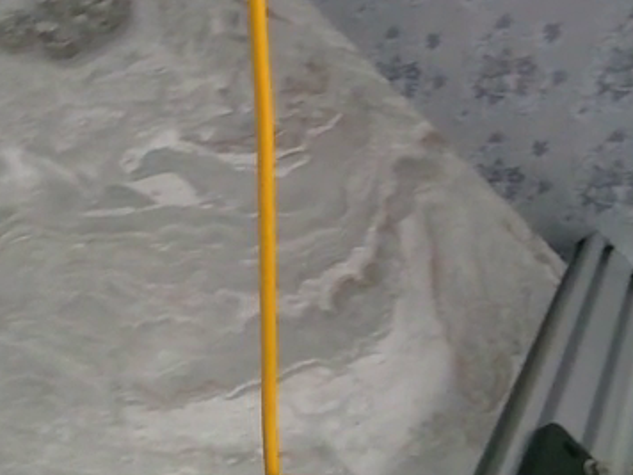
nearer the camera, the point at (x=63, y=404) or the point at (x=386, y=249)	The point at (x=63, y=404).
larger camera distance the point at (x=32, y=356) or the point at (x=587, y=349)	The point at (x=587, y=349).
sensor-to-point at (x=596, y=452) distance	15.9 inches.
